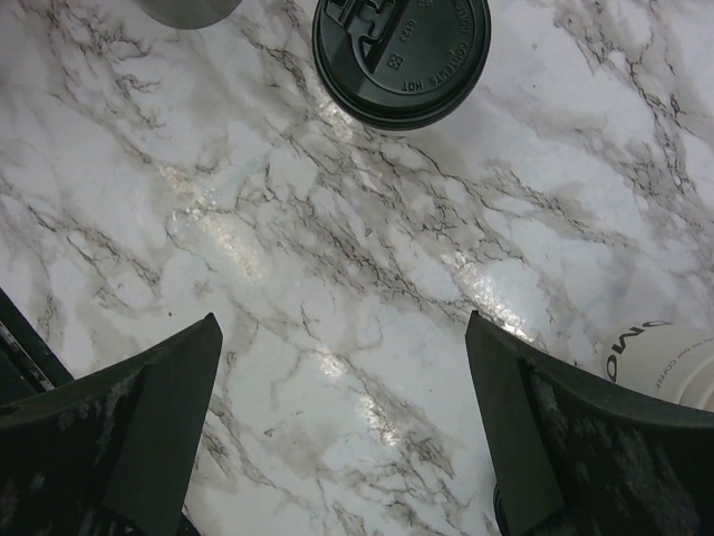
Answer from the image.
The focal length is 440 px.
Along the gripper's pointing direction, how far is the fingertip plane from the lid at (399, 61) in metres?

Around 0.133 m forward.

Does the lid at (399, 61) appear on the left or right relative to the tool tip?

That's right.

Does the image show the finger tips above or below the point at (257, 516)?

In the image, the finger tips are above the point at (257, 516).

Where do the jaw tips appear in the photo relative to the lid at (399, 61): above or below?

The jaw tips appear below the lid at (399, 61) in the photo.

